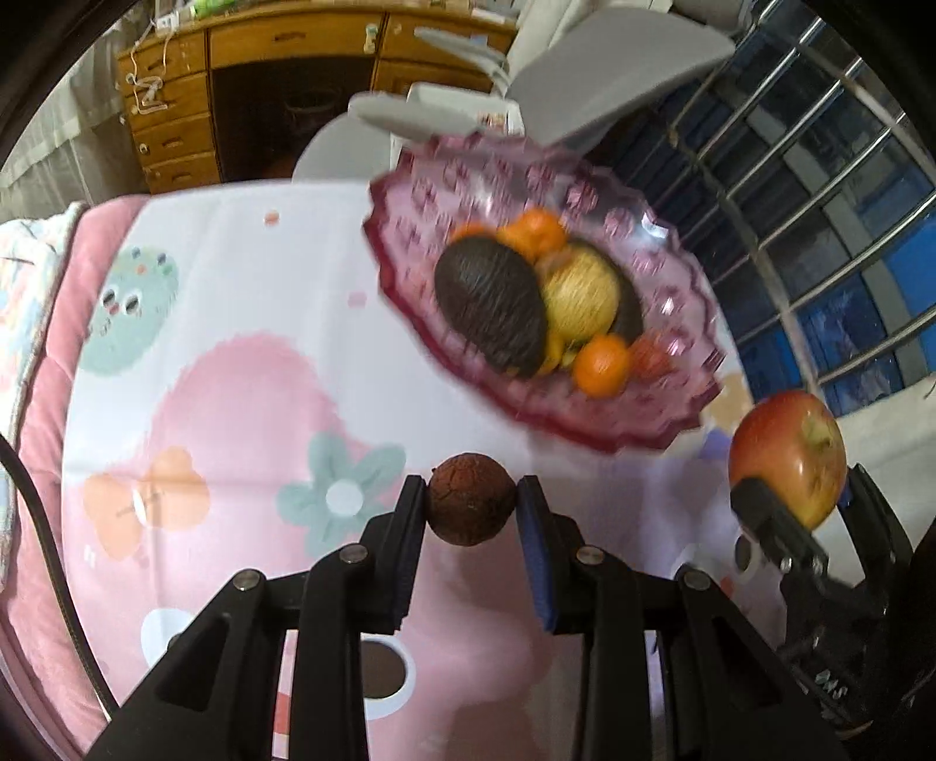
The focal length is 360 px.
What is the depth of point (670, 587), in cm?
6.8
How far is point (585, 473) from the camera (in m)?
0.234
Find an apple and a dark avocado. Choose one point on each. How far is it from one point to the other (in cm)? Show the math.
Apple: pixel (768, 450), depth ≈ 9.7 cm
Dark avocado: pixel (489, 297), depth ≈ 16.2 cm
Gap across the image ≈ 12.0 cm
Depth gap = 16.2 − 9.7 = 6.5 cm
Total distance = √(gap across the image² + depth gap²) = √(12.0² + 6.5²) = 13.6 cm
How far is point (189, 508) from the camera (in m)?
0.155
